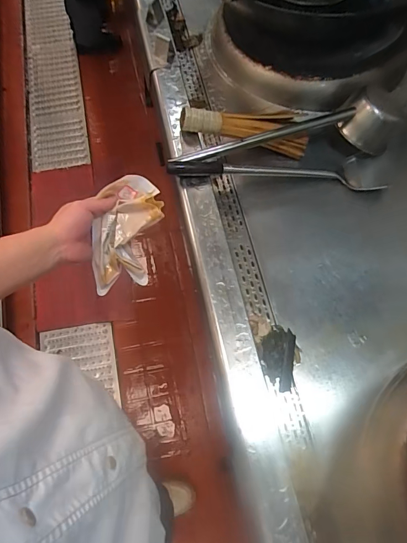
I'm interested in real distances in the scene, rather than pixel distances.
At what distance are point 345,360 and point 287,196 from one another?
39.4 cm

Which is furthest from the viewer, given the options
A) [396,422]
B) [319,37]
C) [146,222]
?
[319,37]

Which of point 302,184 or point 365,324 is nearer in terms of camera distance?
point 365,324

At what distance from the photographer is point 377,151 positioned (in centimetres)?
93.4

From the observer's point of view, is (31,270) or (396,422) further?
(396,422)

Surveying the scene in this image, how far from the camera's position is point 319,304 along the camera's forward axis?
775 mm

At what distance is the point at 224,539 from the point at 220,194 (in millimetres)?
1079

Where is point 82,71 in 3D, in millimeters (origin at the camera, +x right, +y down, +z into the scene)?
(-655, -1074, 2045)

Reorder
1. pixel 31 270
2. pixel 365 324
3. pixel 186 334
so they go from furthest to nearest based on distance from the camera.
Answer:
pixel 186 334 → pixel 365 324 → pixel 31 270

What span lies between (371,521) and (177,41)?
129.2cm

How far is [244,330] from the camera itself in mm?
678

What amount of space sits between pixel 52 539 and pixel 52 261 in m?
0.375

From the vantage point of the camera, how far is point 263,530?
21.38 inches

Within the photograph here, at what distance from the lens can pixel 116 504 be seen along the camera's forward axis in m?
0.302

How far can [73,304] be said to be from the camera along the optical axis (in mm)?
1517

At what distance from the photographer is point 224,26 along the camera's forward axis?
0.974 m

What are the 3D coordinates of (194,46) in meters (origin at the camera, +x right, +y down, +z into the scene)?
(-0.027, -0.638, 1.093)

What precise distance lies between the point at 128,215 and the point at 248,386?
0.350 m

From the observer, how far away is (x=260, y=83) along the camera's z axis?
1007 mm

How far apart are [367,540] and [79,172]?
177.1 cm

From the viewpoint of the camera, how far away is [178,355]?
56.19 inches

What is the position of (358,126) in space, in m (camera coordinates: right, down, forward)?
(0.355, -0.334, 0.896)

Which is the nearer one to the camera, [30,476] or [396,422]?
[30,476]
